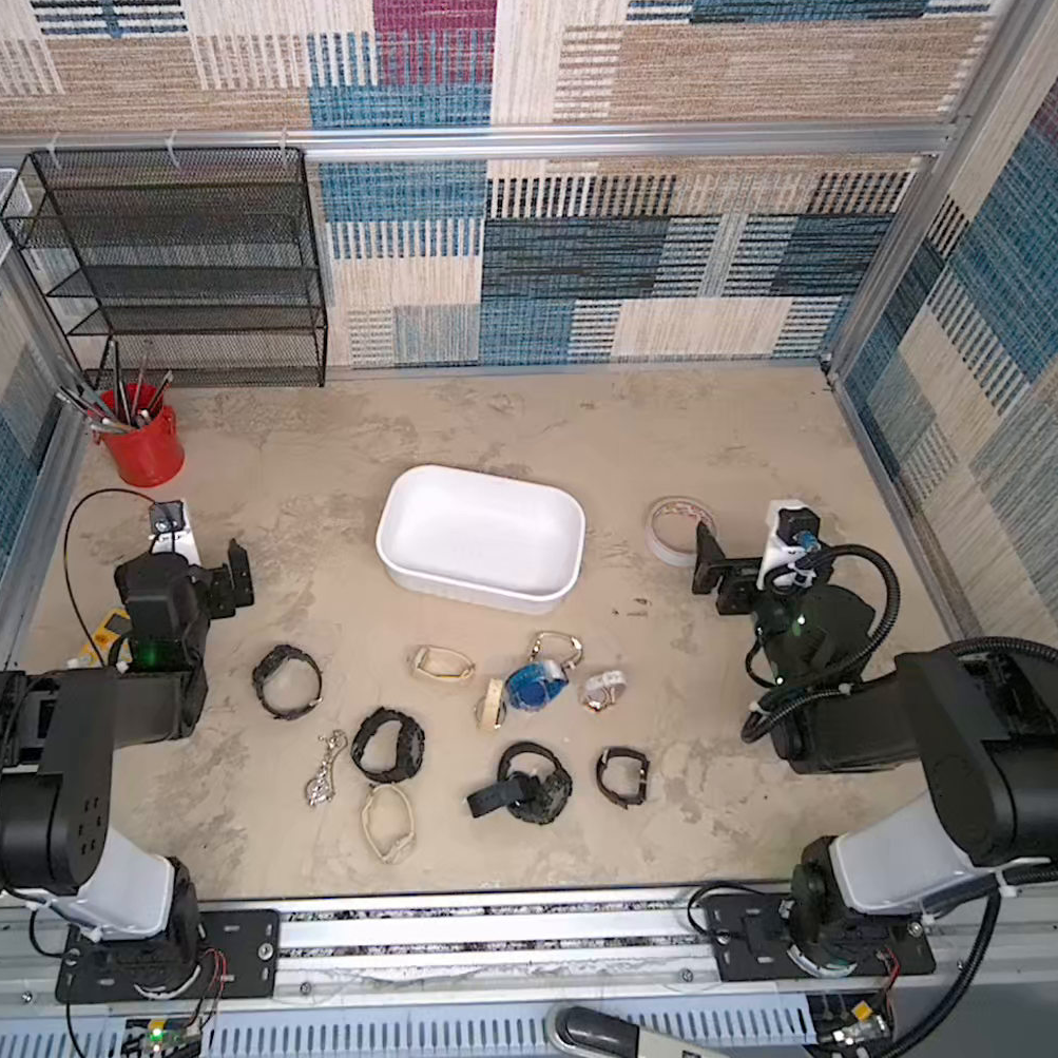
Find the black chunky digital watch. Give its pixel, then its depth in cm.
(385, 747), 87.2 cm
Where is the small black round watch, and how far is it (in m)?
(622, 772), 0.858 m
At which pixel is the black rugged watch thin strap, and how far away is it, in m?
(288, 681), 0.923 m
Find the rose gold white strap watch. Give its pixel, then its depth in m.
(597, 693), 0.900 m
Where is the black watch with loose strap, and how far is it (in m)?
(537, 787), 0.808 m
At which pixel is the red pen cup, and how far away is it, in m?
(149, 453), 1.102 m
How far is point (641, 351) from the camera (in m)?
1.261
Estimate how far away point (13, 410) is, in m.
1.108
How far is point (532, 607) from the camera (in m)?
0.943
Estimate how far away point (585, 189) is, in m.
1.042
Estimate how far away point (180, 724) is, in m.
0.696
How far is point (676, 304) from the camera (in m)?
1.190
